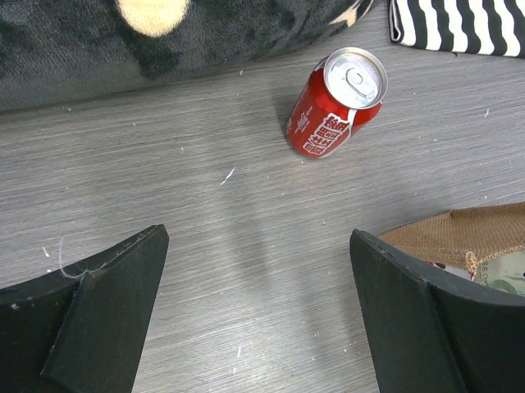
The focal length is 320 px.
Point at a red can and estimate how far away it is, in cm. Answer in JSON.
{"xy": [336, 101], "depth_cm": 24.8}
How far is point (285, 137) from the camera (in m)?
0.36
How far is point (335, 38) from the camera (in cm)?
39.3
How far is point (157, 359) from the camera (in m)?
0.29
